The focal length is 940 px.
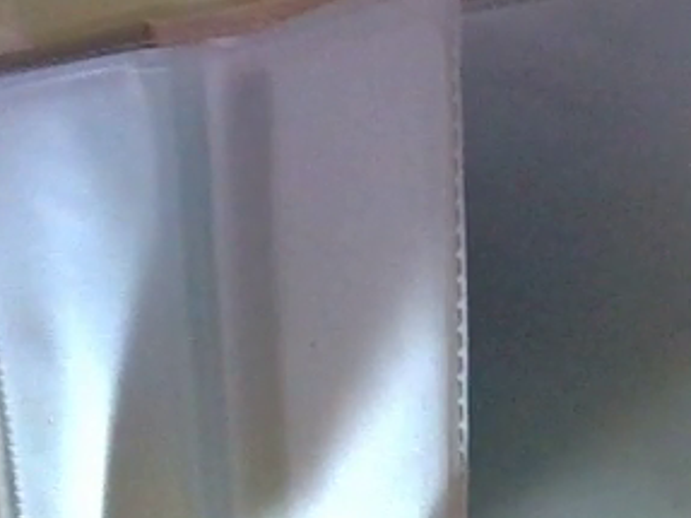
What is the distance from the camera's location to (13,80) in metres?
0.16

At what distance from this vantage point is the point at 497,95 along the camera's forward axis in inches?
4.35

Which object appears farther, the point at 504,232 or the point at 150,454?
the point at 150,454

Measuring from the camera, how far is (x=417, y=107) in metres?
0.10

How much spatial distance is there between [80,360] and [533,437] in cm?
7.9

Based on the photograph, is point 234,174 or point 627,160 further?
point 234,174

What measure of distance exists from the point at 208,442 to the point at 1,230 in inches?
2.32

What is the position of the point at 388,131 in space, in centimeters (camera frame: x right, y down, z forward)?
(0.5, -1.5, 10.9)

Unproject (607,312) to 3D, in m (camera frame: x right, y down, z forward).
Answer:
(0.029, 0.006, 0.102)

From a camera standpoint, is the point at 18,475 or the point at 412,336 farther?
the point at 18,475

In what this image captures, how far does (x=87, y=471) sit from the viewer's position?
6.06 inches

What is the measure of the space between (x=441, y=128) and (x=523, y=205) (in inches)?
0.55

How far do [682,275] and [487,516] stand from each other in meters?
0.04

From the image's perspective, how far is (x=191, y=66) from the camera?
131 millimetres

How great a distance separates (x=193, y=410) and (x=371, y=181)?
4.7 centimetres

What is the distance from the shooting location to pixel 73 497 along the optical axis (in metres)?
0.16

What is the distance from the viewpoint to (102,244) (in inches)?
5.78

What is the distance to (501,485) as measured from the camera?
109 millimetres

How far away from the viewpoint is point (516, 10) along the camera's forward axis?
0.11 meters

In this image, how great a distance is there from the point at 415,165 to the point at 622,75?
0.97 inches

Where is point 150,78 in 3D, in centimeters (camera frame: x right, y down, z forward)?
(-2.7, -2.5, 13.6)

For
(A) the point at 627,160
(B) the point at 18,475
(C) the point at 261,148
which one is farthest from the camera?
(B) the point at 18,475

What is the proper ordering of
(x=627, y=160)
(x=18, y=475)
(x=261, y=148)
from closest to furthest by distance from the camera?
(x=627, y=160) < (x=261, y=148) < (x=18, y=475)
